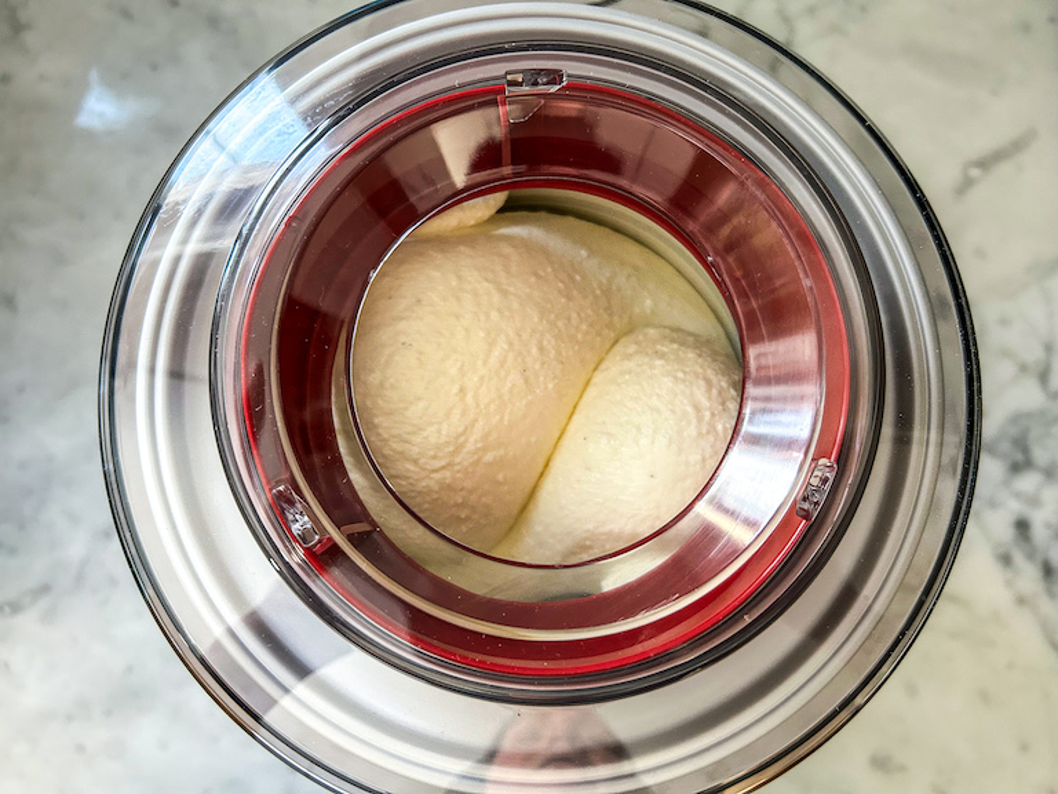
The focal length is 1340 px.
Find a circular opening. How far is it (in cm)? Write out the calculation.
Position in the image: (551, 174)
Opposite edges: (258, 463), (832, 286)
Apparent size = sqrt((832 - 258)^2 + (463 - 286)^2) = 601 px
Physical size ≈ 12.5 cm
Depth = focal length * physical size / apparent size = 1340 * 12.5 / 601 = 27.9 cm
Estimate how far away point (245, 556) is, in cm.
27.8
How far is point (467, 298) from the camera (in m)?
0.283
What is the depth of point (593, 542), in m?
0.290
